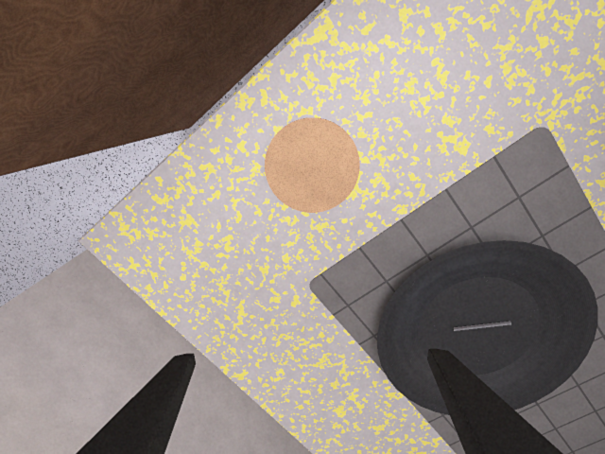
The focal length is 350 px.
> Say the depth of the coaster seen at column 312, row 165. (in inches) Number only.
14.7
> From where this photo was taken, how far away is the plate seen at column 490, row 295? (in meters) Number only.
0.419
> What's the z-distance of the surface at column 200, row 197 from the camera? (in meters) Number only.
0.395
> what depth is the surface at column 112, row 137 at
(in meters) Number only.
0.576
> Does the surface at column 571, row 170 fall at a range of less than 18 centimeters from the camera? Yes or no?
no
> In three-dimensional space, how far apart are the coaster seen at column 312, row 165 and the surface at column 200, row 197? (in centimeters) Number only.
13.3
